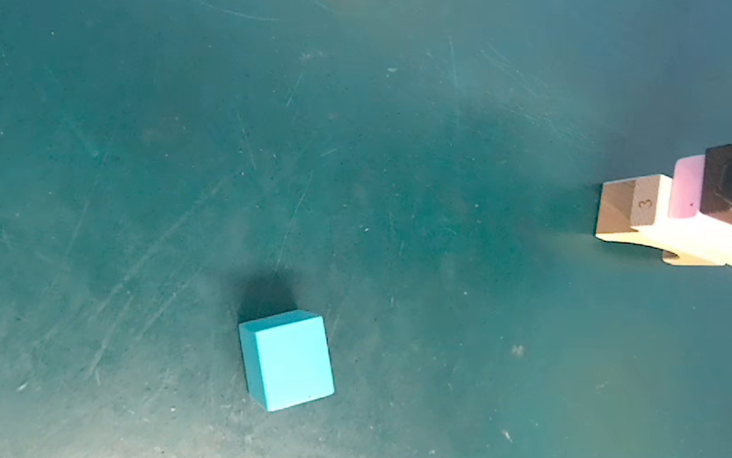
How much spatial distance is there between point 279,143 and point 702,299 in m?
0.27

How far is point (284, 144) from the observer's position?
0.27 metres

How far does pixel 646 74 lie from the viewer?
0.37 metres

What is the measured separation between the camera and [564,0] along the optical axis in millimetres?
343

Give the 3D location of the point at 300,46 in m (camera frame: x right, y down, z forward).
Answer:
(-0.033, -0.080, 0.272)

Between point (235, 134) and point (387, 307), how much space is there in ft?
0.34

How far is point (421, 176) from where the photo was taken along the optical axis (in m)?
0.30

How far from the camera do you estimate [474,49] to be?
31.5 centimetres

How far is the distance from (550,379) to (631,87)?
16.1 centimetres

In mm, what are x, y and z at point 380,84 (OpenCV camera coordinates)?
(5, -65, 290)

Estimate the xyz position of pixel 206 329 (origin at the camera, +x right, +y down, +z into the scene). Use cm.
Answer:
(-7.0, 4.1, 25.0)

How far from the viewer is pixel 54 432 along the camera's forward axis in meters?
0.22

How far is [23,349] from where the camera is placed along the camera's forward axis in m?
0.22

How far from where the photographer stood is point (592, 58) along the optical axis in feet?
1.15

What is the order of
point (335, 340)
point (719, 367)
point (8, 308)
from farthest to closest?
point (719, 367), point (335, 340), point (8, 308)

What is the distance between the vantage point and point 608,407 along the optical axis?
0.35 m

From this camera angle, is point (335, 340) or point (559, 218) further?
point (559, 218)

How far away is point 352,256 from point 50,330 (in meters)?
0.14

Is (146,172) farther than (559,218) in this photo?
No

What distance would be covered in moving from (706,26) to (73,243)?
1.255 ft

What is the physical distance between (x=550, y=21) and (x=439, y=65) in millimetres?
76

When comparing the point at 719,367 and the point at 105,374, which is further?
the point at 719,367

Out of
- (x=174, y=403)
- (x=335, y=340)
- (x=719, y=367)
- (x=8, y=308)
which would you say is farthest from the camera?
(x=719, y=367)
